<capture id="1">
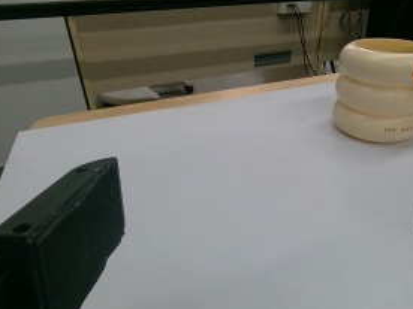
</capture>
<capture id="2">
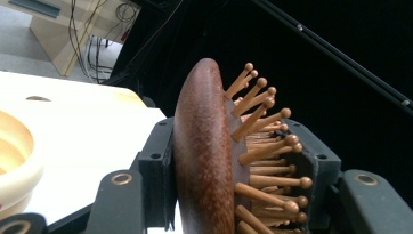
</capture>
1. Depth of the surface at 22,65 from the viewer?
136.9 centimetres
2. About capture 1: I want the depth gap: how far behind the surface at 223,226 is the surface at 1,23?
97.0 centimetres
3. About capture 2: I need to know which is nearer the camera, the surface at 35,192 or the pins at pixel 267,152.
the pins at pixel 267,152
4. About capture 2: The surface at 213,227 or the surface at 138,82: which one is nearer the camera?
the surface at 213,227
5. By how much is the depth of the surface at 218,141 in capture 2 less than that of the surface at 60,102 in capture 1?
132.9 centimetres
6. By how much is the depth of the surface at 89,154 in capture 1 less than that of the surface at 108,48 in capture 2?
138.2 centimetres
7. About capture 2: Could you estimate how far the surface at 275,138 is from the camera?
11.4 centimetres
